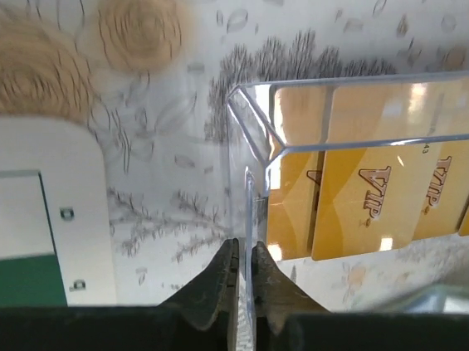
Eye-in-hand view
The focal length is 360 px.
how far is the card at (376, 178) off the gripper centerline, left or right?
6 centimeters right, roughly.
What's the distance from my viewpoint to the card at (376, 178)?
Looks like 16 centimeters.
